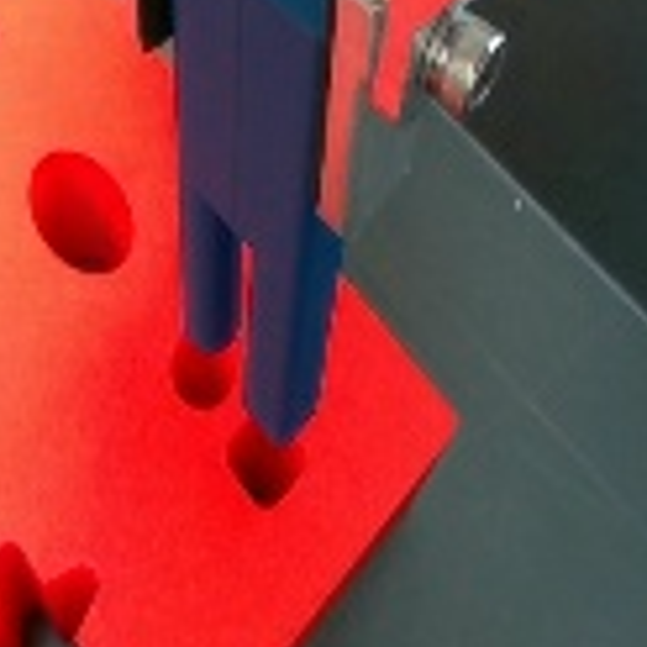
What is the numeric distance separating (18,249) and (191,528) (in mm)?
80

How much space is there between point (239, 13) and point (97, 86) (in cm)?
14.0

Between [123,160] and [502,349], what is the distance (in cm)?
14.4

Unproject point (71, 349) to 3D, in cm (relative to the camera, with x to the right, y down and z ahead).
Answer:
(-7.0, 0.5, 22.1)

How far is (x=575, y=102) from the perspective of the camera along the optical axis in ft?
1.001

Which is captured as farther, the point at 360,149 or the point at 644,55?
the point at 644,55

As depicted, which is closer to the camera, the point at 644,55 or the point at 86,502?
the point at 86,502

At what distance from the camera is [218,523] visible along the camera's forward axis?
212 millimetres

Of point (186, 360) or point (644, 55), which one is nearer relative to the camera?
point (186, 360)

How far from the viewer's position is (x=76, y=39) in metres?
0.259

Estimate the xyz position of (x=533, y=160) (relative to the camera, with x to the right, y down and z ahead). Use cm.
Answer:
(8.0, -4.7, 32.5)

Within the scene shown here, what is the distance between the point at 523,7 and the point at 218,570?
0.626 feet

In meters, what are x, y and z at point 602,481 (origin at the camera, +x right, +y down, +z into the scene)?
(0.092, 0.039, 0.292)

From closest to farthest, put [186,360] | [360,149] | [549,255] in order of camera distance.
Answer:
1. [360,149]
2. [186,360]
3. [549,255]

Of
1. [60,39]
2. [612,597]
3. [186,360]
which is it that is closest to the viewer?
[186,360]

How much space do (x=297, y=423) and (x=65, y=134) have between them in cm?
10.9

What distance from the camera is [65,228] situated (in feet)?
0.866

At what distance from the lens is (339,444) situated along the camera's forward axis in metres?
0.226

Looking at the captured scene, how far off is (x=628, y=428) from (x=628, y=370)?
1.7cm

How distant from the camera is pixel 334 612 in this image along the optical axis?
0.259 meters

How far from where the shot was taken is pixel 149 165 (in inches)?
9.72

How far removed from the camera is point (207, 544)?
0.209 metres

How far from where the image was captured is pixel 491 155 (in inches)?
13.18
